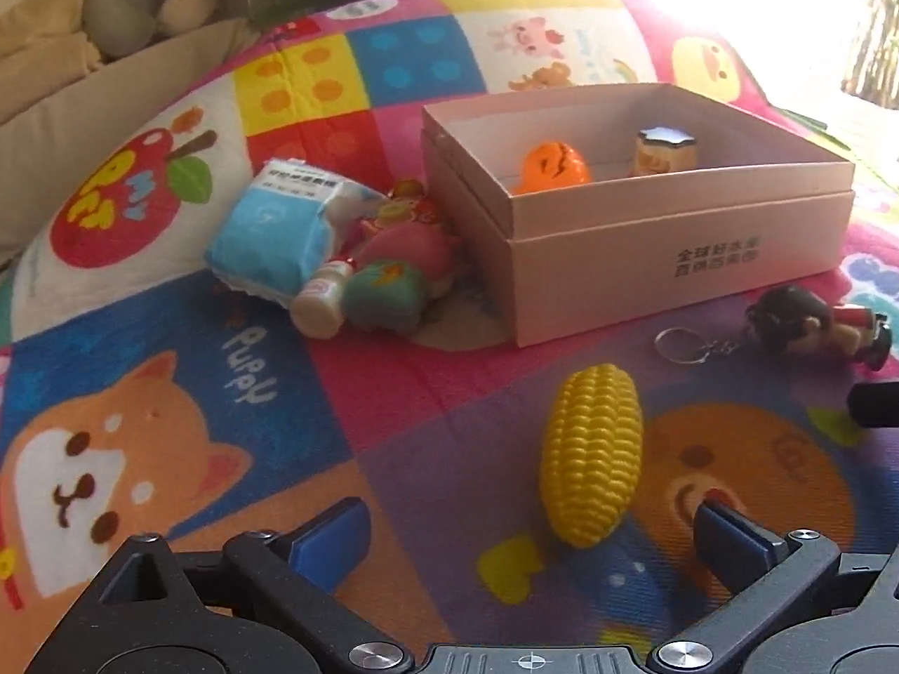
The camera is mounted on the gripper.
Going from the top of the image toward the bottom, which do you get to later: the blue packet at pixel <276, 229> or the yellow toy corn?
the yellow toy corn
Copying the photo's arrangement of the small bottle at pixel <321, 299> and the yellow toy corn onto a shelf, which side would the small bottle at pixel <321, 299> occupy, right or left?
left
Moving sideways, through which edge could the yellow toy corn leave the frame only after the longer trip: right or left?
left
In pixel coordinates with the origin at the top-left and y increasing downward, which has the smaller y value: the yellow toy corn or the small bottle at pixel <321, 299>?
the small bottle
Switching sharp focus from the blue packet at pixel <276, 229> to the yellow toy corn, should the focus distance move nearer or farther?
nearer
